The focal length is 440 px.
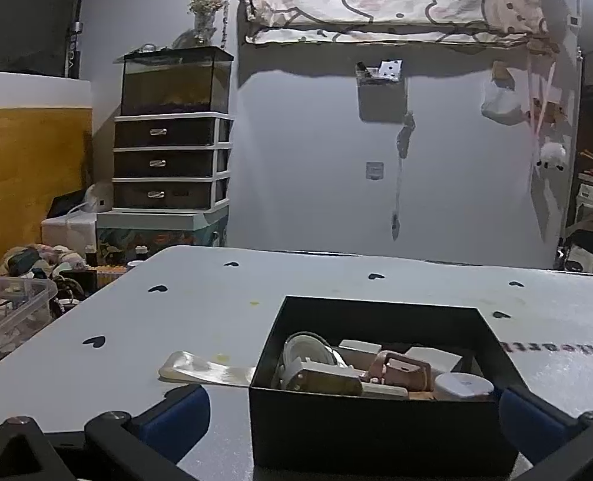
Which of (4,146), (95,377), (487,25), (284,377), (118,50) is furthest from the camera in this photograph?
(118,50)

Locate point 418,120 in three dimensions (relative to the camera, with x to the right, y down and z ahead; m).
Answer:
(0.371, -0.381, 1.298)

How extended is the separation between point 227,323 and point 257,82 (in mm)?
1024

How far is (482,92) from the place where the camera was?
4.073ft

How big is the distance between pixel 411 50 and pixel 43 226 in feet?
4.091

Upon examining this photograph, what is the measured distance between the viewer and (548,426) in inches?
3.86

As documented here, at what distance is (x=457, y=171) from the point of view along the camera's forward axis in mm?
1315

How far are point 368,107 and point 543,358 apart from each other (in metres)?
1.036

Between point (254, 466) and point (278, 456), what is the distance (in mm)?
22

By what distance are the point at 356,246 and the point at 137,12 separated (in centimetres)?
113.5

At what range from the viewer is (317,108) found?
1.340 meters

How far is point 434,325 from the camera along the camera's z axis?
1.376ft

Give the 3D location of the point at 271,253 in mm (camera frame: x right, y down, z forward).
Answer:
(-48, 25, 830)

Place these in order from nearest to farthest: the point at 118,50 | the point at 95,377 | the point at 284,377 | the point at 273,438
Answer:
the point at 273,438, the point at 284,377, the point at 95,377, the point at 118,50

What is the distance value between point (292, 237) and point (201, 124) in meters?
0.480

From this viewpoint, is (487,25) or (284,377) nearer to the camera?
(284,377)

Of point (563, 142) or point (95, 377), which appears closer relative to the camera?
point (95, 377)

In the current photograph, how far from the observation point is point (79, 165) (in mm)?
1388

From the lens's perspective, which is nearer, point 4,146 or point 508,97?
point 4,146

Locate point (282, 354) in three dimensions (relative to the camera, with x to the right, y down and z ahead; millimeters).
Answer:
(-12, 95, 359)

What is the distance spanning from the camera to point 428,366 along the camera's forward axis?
35.7 cm

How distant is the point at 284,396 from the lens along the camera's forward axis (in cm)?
26.5

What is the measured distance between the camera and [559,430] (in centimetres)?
9.2
